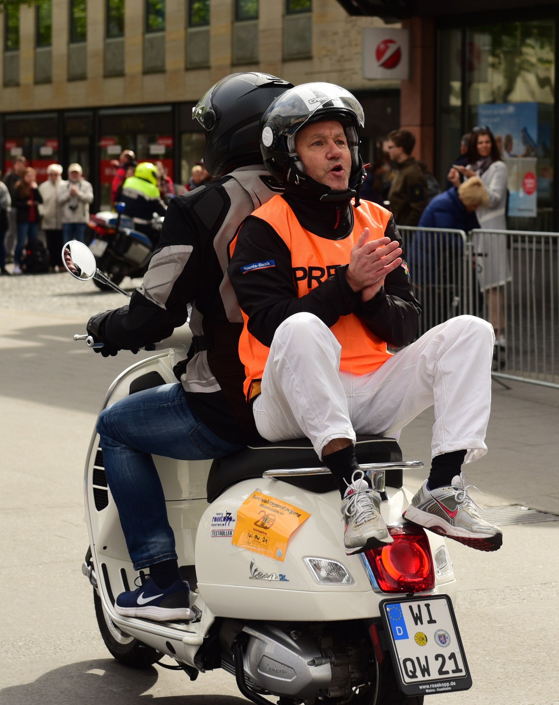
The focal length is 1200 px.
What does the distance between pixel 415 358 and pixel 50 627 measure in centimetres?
202

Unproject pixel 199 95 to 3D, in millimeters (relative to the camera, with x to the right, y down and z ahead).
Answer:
(-1947, -6236, 29094)

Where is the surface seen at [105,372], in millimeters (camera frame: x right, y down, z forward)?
(-1523, 175, 10492)

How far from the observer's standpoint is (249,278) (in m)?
3.18

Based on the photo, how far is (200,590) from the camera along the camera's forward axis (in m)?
3.13

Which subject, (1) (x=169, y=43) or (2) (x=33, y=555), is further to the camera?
(1) (x=169, y=43)

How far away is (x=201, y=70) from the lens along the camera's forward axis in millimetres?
28953

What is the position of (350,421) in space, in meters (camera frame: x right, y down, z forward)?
(0.18, 0.17, 3.03)

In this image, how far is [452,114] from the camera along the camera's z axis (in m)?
17.0

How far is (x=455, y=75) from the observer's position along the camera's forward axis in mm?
16906

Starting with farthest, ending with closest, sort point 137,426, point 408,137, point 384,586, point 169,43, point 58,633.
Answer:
point 169,43
point 408,137
point 58,633
point 137,426
point 384,586

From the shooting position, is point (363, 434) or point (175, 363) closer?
point (363, 434)

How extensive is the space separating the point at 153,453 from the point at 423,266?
22.3ft

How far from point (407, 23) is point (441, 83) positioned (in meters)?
0.98

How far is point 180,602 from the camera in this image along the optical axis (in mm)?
3482

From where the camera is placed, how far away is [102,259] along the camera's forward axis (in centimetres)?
1803

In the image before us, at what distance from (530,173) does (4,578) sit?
12.7 meters

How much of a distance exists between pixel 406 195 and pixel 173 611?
8.79m

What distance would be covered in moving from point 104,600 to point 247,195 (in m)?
1.34

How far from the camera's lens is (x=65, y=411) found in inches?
341

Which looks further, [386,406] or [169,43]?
[169,43]

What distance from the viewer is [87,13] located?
33000mm

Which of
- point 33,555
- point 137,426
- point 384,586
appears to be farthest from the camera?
point 33,555
